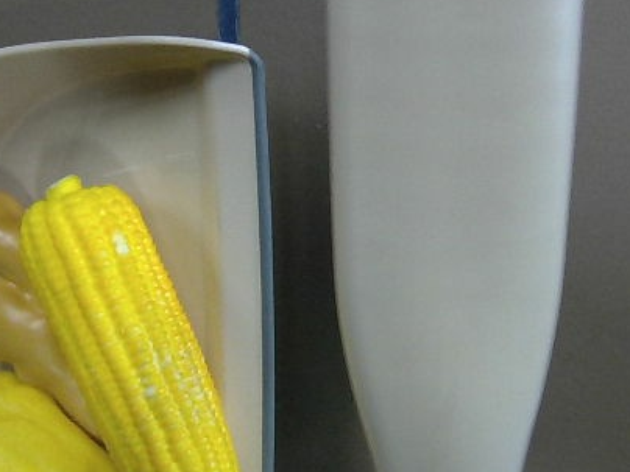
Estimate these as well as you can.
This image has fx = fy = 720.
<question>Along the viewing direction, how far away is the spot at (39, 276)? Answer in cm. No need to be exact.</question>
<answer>about 29 cm</answer>
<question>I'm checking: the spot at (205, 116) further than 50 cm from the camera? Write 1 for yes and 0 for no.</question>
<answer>0</answer>
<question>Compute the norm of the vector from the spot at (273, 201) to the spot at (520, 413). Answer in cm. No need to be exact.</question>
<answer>about 23 cm</answer>
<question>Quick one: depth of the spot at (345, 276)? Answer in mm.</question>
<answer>about 123 mm</answer>
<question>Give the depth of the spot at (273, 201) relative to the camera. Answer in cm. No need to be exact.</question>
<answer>about 34 cm</answer>
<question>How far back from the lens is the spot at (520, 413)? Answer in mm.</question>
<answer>about 117 mm</answer>
